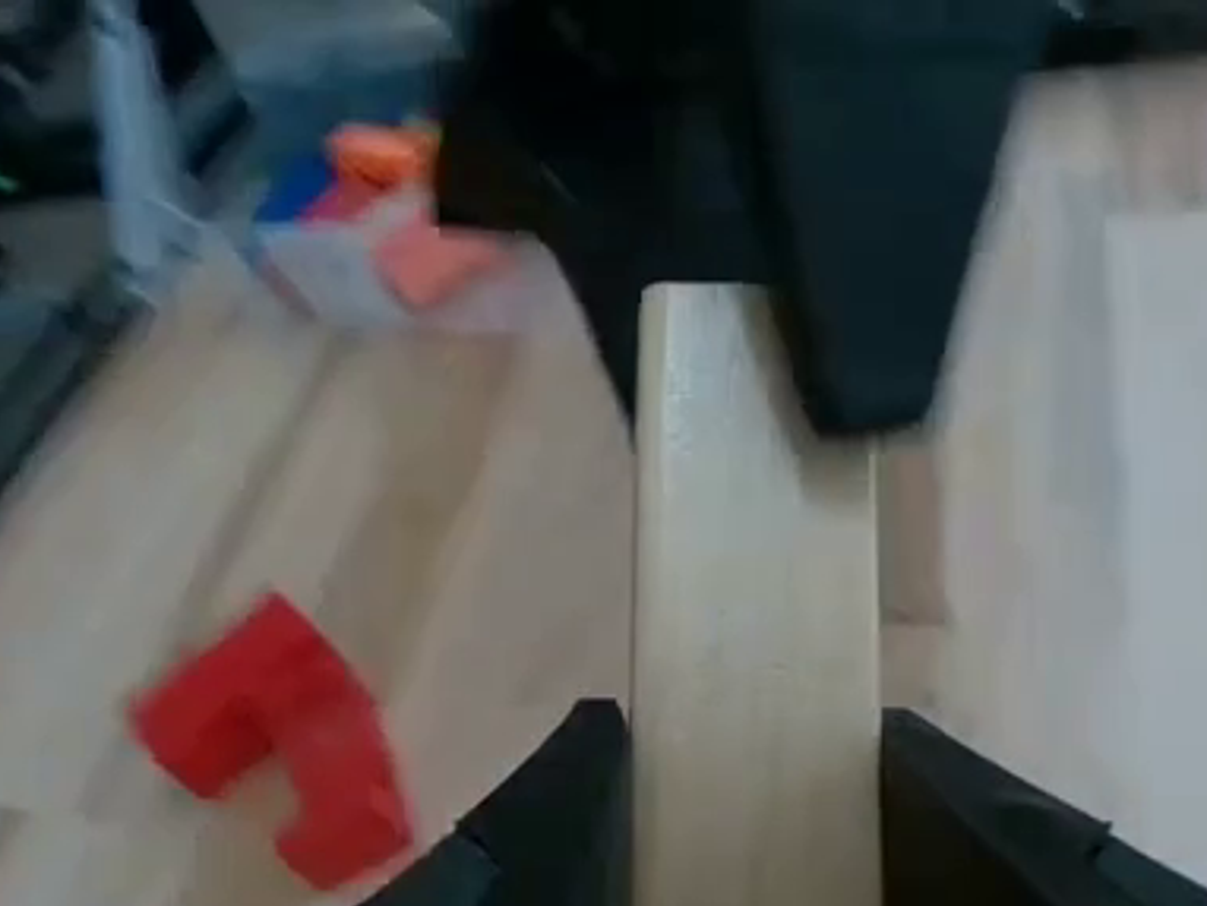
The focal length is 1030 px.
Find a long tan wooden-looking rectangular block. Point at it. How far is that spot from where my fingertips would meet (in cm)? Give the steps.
Where the fingertips would meet: at (758, 749), depth ~ 10.9 cm
Long tan wooden-looking rectangular block: at (756, 598), depth ~ 10.1 cm
Ahead = object depth - fingertip depth = 10.1 - 10.9 = -0.8 cm
Right of the fingertips ~ -0.1 cm
Down from the fingertips ~ -1.6 cm
Total distance = sqrt(ahead**2 + right**2 + down**2) = sqrt((-0.8)**2 + (-0.1)**2 + (-1.6)**2) = 1.8 cm
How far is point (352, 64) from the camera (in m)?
0.52
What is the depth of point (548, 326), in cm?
42.9
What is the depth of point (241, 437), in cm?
43.7
